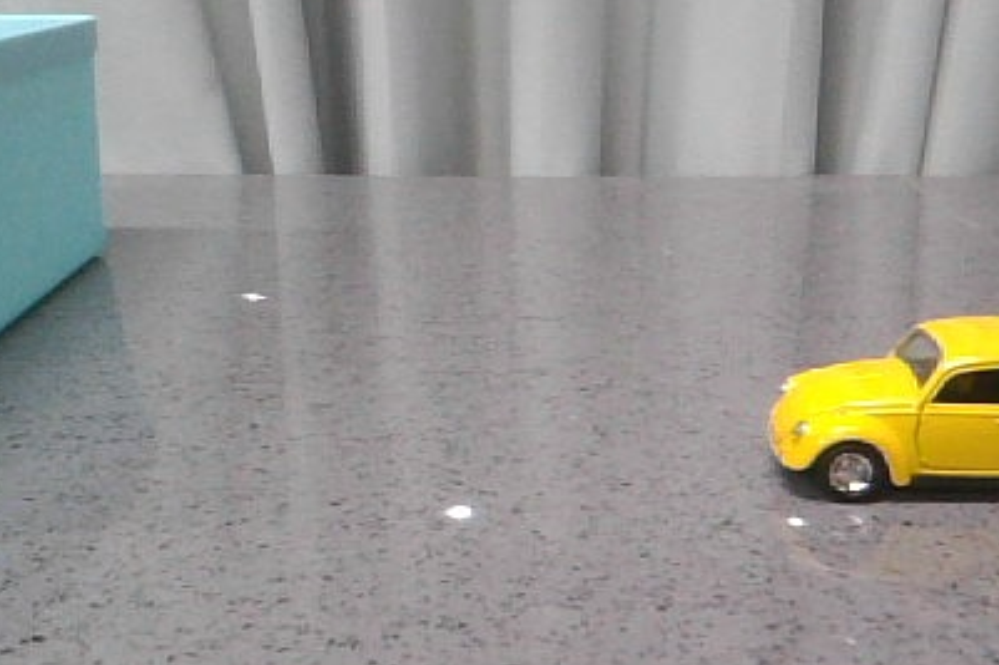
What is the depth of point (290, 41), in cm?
73.2
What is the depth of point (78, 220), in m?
0.523
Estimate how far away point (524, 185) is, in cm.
76.0
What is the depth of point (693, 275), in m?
0.798
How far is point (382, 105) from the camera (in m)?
0.753
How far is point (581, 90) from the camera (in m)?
0.737
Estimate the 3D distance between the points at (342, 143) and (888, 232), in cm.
37.5
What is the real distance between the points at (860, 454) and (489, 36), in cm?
60.6
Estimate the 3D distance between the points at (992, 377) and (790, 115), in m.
0.469
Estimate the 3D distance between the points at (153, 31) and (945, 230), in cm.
49.1
